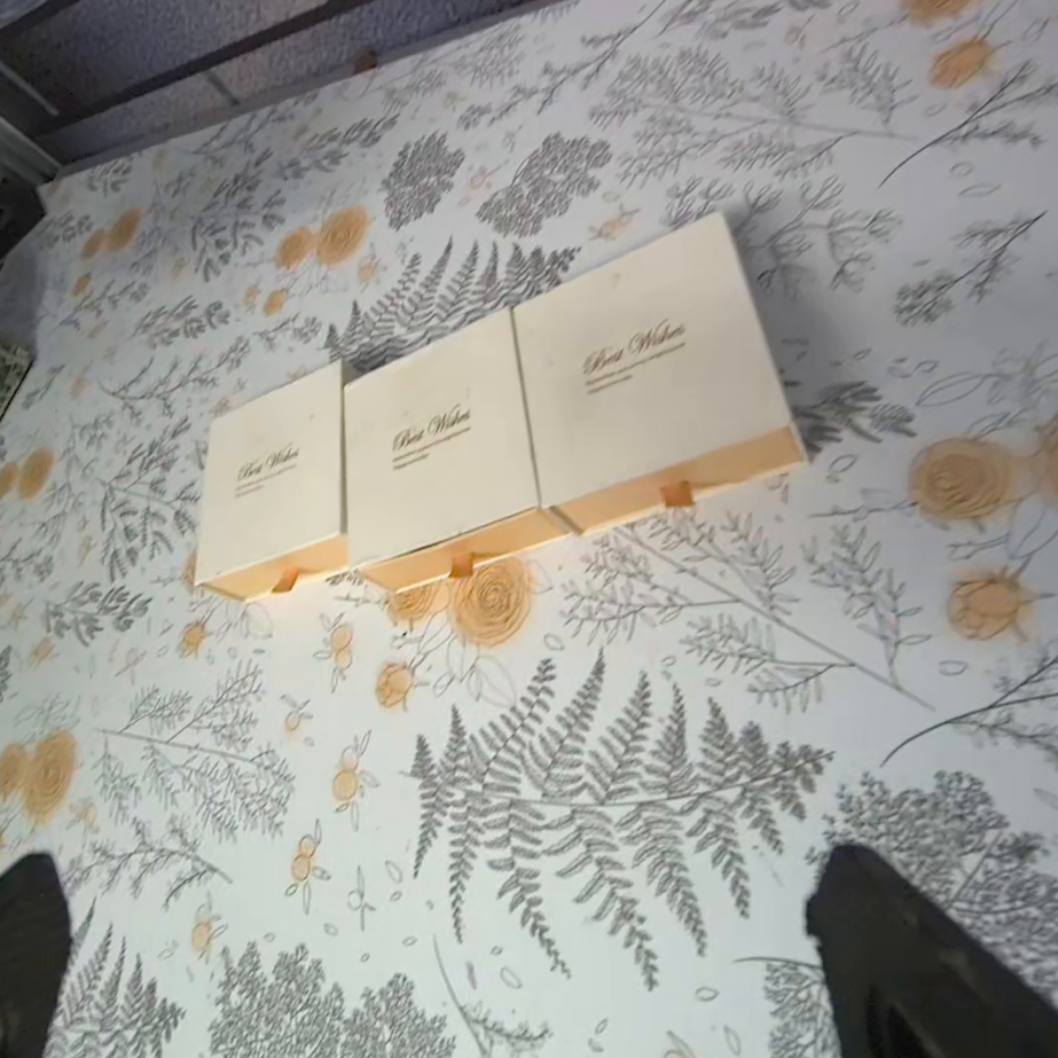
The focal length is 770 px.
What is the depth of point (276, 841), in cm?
34.3
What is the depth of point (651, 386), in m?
0.285
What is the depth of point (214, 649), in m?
0.405
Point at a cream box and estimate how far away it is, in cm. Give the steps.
Location: (658, 407)
Edges: (602, 267), (682, 505)
Size in the image = √((682 - 602)² + (505 - 267)²) = 251 px
Real size ≈ 9.5 cm
Depth = focal length × real size / size in the image = 770 × 9.5 / 251 = 29.1 cm
